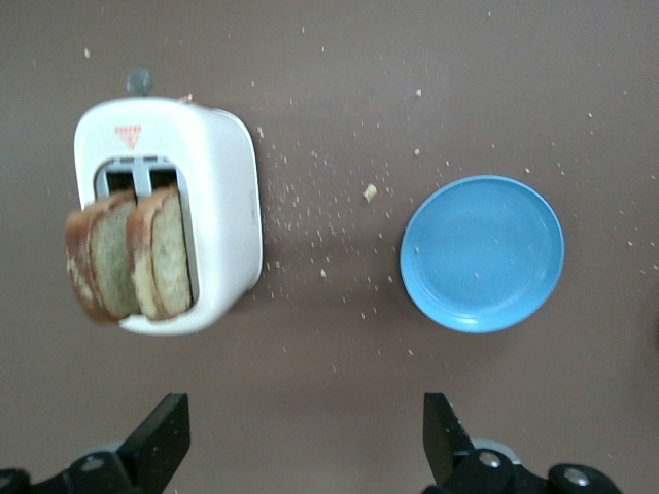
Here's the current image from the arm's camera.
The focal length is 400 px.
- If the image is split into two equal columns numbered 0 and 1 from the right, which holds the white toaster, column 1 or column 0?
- Column 1
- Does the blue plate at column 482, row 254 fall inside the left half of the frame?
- No
